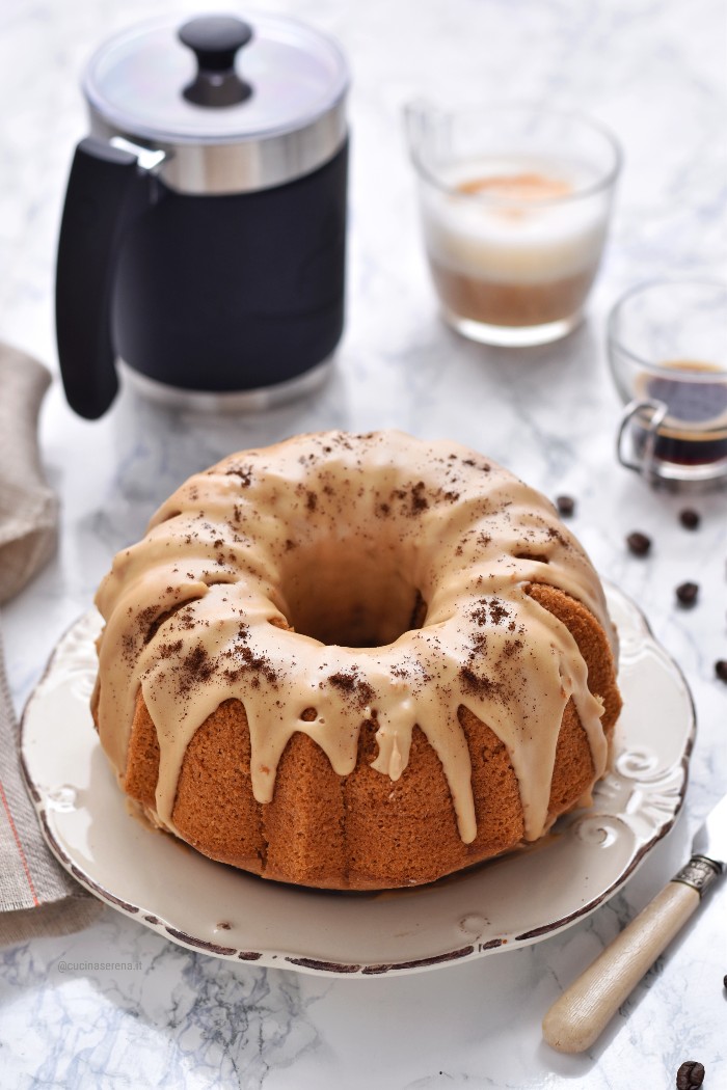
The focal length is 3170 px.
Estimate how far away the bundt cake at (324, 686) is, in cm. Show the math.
Opposite edges: (98, 660), (616, 660)
Real span: about 19.9 cm
Span in pixels = 616 - 98 = 518 px
Depth = focal length * real span / span in pixels = 3170 * 19.9 / 518 = 121.8 cm
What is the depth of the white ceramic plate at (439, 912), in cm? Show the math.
Opposite edges: (29, 794), (689, 765)
Real span: about 25.6 cm
Span in pixels = sqrt((689 - 29)^2 + (794 - 765)^2) = 661 px
Depth = focal length * real span / span in pixels = 3170 * 25.6 / 661 = 122.8 cm
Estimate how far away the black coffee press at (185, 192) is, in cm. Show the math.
Opposite edges: (202, 15), (202, 405)
Real span: about 17.3 cm
Span in pixels = 405 - 15 = 390 px
Depth = focal length * real span / span in pixels = 3170 * 17.3 / 390 = 140.6 cm
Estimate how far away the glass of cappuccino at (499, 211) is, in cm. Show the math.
Opposite edges: (513, 104), (513, 346)
Real span: about 11.6 cm
Span in pixels = 346 - 104 = 242 px
Depth = focal length * real span / span in pixels = 3170 * 11.6 / 242 = 152.0 cm
